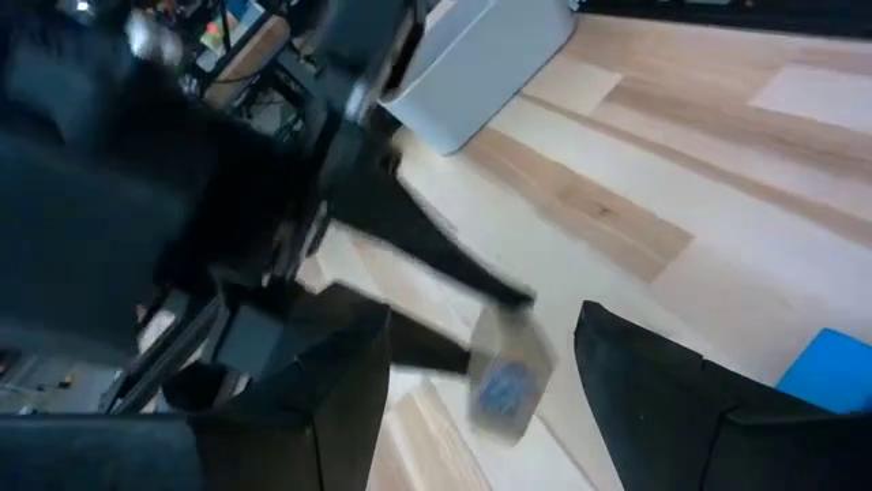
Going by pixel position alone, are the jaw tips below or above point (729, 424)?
above
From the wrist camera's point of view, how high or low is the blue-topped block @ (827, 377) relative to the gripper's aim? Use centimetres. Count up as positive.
-4.8
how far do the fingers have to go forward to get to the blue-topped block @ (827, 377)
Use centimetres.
4.5
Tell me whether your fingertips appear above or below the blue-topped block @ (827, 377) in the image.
above
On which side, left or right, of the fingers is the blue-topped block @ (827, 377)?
right
